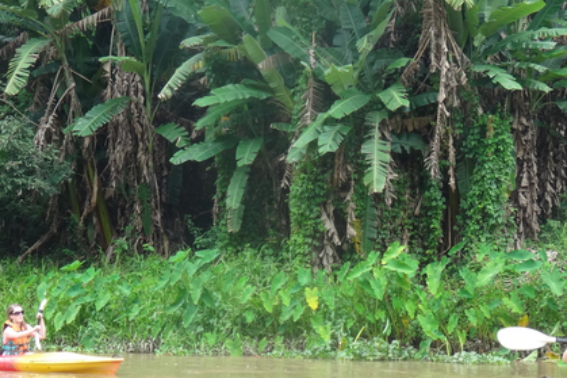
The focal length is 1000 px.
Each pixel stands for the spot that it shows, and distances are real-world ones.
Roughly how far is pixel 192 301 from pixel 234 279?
947 mm

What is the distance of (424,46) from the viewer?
13590mm

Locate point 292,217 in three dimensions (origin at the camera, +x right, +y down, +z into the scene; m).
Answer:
(0.13, 0.41, 14.43)

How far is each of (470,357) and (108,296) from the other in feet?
15.3

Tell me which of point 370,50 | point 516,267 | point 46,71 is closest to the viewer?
point 516,267

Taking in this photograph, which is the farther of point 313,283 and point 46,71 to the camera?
point 46,71

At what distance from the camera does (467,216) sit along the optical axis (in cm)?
1423

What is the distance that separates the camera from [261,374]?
32.2 feet

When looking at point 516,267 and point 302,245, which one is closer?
point 516,267

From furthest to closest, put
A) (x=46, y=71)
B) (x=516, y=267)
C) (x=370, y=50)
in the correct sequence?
1. (x=46, y=71)
2. (x=370, y=50)
3. (x=516, y=267)

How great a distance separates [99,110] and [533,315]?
7444mm

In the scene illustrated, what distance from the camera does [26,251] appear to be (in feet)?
56.8

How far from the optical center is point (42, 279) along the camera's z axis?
1448 cm

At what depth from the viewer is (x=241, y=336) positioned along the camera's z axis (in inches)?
494

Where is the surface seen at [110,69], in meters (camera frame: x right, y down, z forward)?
(-2.79, -1.92, 15.90)

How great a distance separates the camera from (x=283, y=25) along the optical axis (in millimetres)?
14187

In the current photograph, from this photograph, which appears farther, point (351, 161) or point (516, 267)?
point (351, 161)

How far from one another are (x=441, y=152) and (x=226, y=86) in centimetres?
327

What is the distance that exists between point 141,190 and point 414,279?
558 cm

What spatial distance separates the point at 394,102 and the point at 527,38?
2.16 metres

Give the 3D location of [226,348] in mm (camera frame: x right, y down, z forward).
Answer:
(-702, 1964, 12318)

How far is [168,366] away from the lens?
10.7 m

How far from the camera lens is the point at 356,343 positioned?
1180 cm
